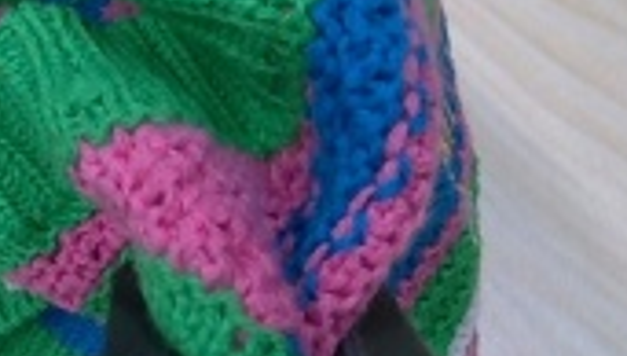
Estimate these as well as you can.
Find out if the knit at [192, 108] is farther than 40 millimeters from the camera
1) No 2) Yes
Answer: 2) Yes
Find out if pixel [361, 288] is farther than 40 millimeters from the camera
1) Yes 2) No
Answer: 1) Yes
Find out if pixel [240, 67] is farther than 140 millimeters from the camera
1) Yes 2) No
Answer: 2) No
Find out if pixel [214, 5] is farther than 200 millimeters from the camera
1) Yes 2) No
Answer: 2) No
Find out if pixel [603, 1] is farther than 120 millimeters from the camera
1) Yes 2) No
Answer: 1) Yes
